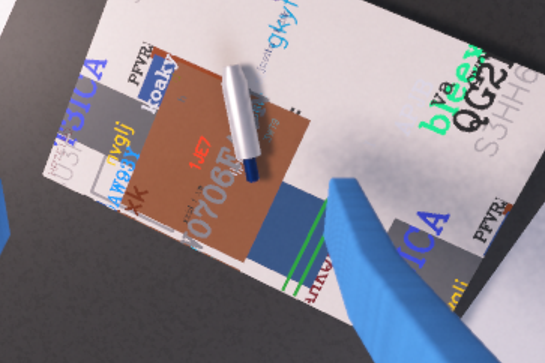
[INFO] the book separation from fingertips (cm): 11.1
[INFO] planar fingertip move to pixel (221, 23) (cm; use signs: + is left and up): -1.7, 1.5
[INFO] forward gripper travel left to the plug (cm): 8.9
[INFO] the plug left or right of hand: right
